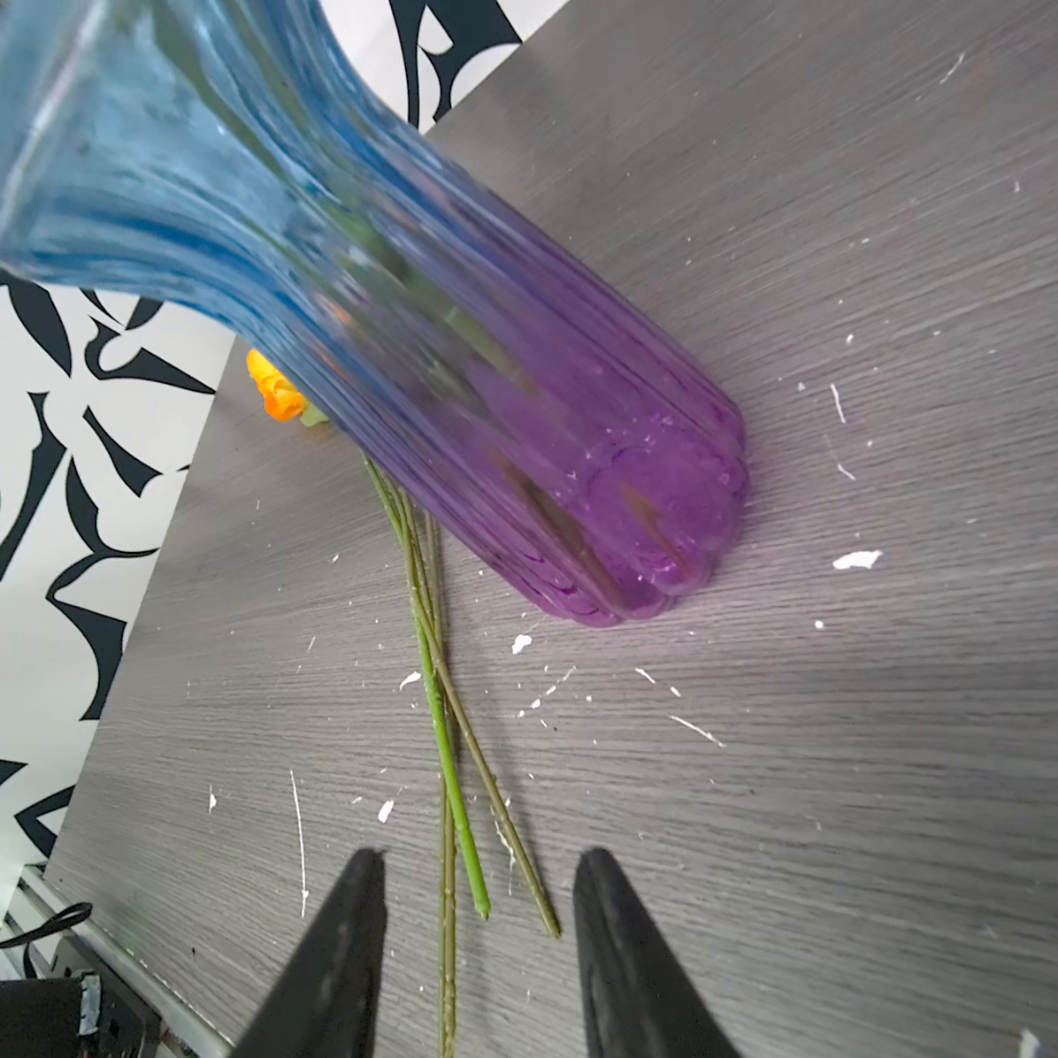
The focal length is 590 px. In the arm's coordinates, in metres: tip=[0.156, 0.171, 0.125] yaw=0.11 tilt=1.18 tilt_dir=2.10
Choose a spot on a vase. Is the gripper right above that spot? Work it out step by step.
Vase: pixel (176, 157)
Where the gripper would land: (778, 892)
Offset right in the image ≈ -0.005 m
Offset up in the image ≈ 0.104 m
Image right, in the arm's axes = (cos(yaw), sin(yaw)) = (cos(0.11), sin(0.11)) = (0.994, 0.110)
Image up, in the arm's axes = (-sin(yaw), cos(yaw)) = (-0.110, 0.994)
Move = offset right × image right + offset up × image up = -0.005 × (0.994, 0.110) + 0.104 × (-0.110, 0.994) = (-0.016, 0.103) m
Target = tip + move = (0.156, 0.171) + (-0.016, 0.103) = (0.140, 0.274) m
Length of the move = √((-0.016)² + 0.103²) = 0.104 m
Lined up (within 0.02 m)? 0.104 ≥ 0.02, so no
